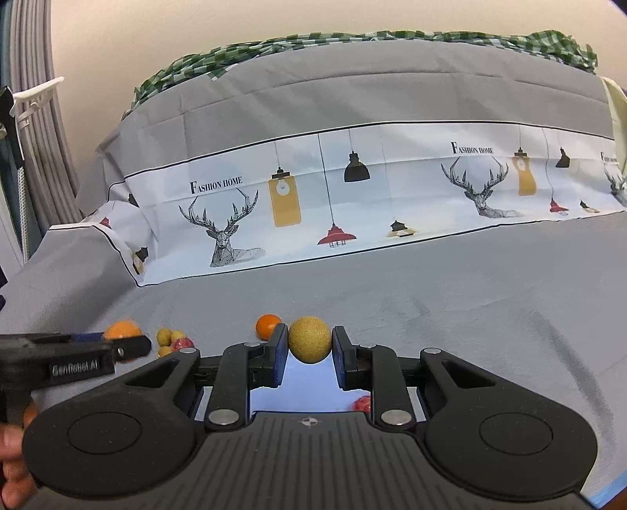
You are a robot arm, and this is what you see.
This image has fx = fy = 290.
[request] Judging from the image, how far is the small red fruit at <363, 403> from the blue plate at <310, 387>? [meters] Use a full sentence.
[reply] The distance separating the small red fruit at <363, 403> and the blue plate at <310, 387> is roughly 0.094 m.
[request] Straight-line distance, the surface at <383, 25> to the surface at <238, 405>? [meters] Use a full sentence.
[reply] The surface at <238, 405> lies at a distance from the surface at <383, 25> of about 0.923 m.
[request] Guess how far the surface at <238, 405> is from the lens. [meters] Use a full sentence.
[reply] The picture puts the surface at <238, 405> at a depth of 0.062 m.
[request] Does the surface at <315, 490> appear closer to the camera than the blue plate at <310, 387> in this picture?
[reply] yes
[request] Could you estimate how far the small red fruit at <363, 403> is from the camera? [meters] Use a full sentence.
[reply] Relative to the camera, the small red fruit at <363, 403> sits at a depth of 0.235 m.
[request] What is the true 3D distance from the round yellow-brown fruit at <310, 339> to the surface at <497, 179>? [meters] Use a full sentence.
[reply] The segment joining the round yellow-brown fruit at <310, 339> and the surface at <497, 179> has a length of 0.693 m.
